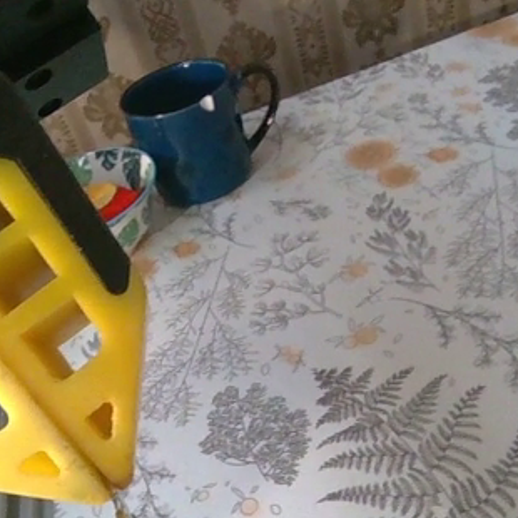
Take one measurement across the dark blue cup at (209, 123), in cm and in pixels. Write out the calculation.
Actual size ≈ 10.9 cm
Opposite edges: (187, 61), (233, 190)
Apparent size = √((233 − 187)² + (190 − 61)²) = 137 px
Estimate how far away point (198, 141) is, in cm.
48.1
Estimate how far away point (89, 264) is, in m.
0.10
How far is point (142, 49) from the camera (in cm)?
64.3
